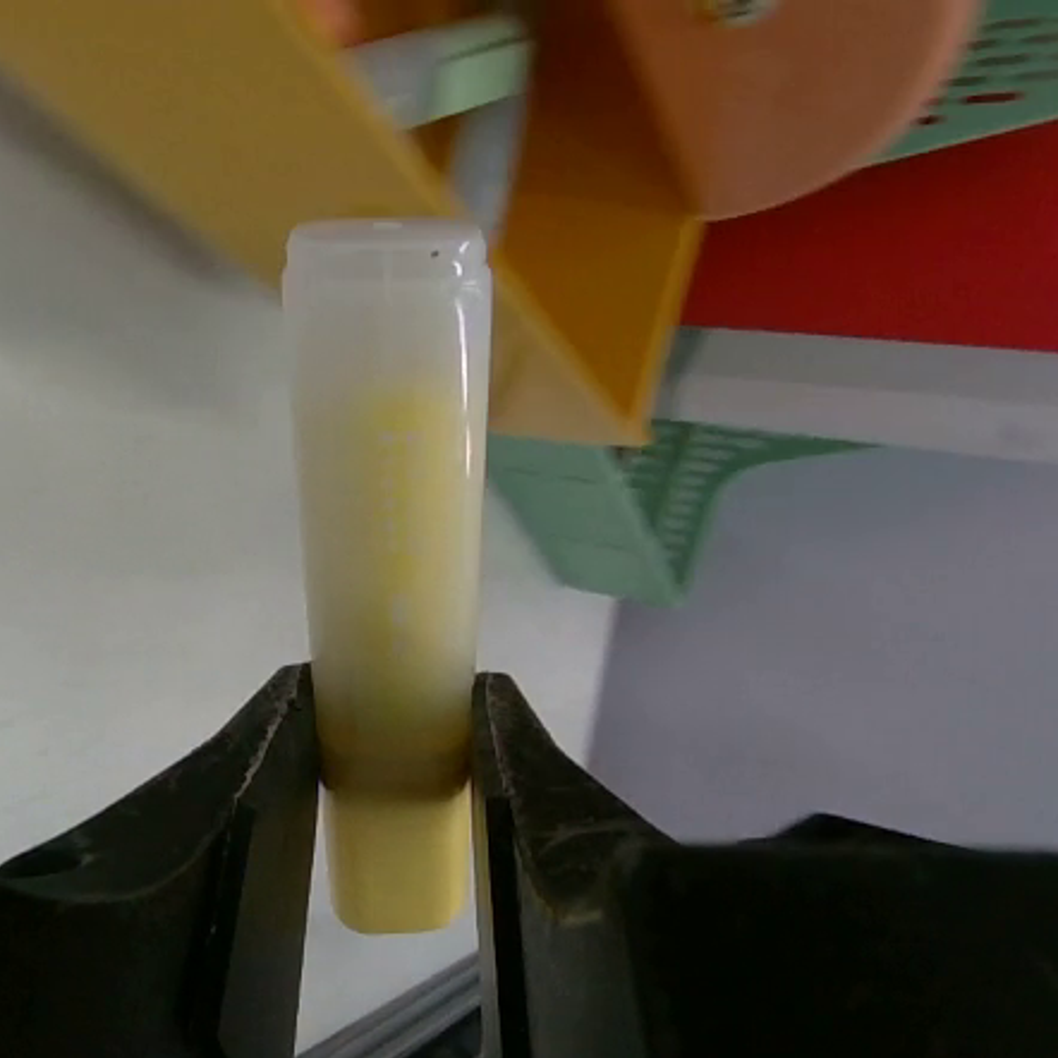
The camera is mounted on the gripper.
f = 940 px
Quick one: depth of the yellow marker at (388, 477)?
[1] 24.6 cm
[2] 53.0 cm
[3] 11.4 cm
[3]
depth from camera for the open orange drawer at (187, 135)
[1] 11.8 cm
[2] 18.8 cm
[2]
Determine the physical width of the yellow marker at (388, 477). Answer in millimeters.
23 mm.
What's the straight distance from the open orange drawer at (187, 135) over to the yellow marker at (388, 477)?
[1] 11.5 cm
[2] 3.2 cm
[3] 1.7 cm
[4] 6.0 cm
[1]
